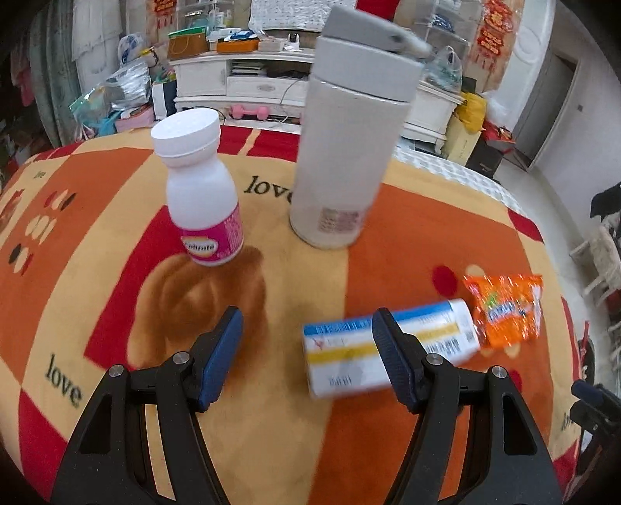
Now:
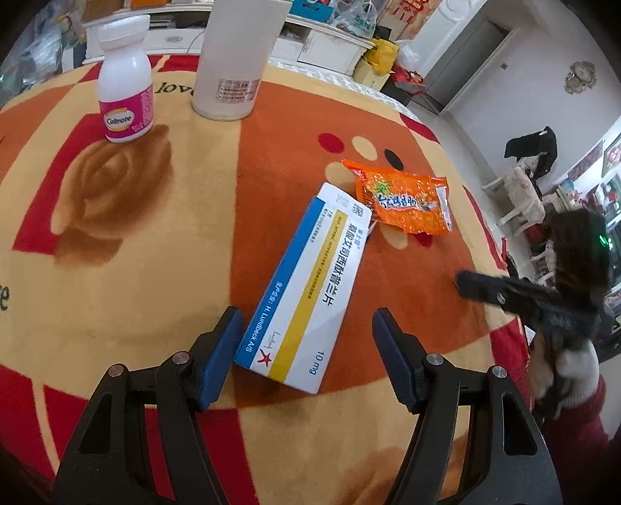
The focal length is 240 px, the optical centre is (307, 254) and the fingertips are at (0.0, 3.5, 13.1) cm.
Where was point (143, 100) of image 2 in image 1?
[228, 226]
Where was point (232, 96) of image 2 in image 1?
[339, 227]
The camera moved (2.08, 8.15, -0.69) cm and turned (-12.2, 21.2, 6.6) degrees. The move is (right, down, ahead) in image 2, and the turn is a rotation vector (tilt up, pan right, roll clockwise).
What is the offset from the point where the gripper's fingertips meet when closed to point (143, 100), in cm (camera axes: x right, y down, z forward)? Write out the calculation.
Match in image 1: (228, 226)
Lens distortion: too large to triangulate
Depth ≈ 12.5 cm
Right of the camera ≈ -12.8 cm
Down from the camera ≈ -12.1 cm
Offset = (right, down, depth) - fingertips = (-12.8, -12.1, 12.5) - (0.0, 3.5, 13.1) = (-12.8, -15.6, -0.6) cm
Between the fingers? no
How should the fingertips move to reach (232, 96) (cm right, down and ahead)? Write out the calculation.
Match in image 1: (339, 227)
Lens distortion: too large to triangulate
Depth ≈ 16.8 cm
Right of the camera ≈ -6.5 cm
Down from the camera ≈ -13.6 cm
Offset = (right, down, depth) - fingertips = (-6.5, -13.6, 16.8) - (0.0, 3.5, 13.1) = (-6.5, -17.1, 3.7) cm
Between the fingers? no
